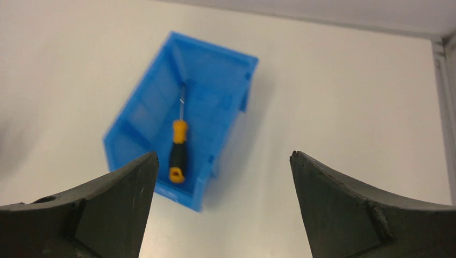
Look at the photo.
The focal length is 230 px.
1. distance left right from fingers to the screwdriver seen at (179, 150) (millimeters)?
left by 77 mm
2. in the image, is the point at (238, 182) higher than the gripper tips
no
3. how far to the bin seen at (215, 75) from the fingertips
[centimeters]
29.2 cm
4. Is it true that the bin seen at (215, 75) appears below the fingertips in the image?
no
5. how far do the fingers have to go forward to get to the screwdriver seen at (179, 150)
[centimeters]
13.4 cm
